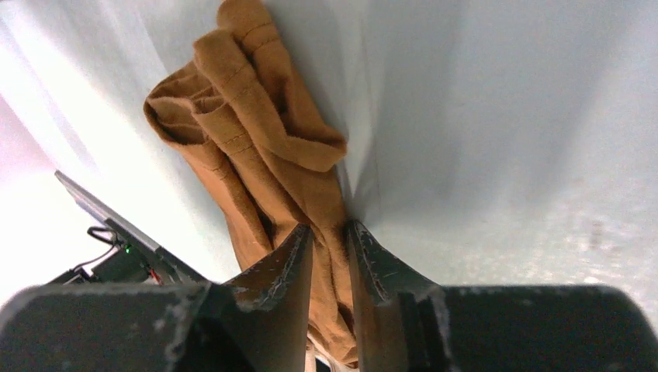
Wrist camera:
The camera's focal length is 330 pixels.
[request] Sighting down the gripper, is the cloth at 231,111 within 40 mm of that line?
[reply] No
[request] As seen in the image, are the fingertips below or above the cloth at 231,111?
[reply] Below
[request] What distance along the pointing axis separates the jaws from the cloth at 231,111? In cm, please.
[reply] Approx. 1.3 cm
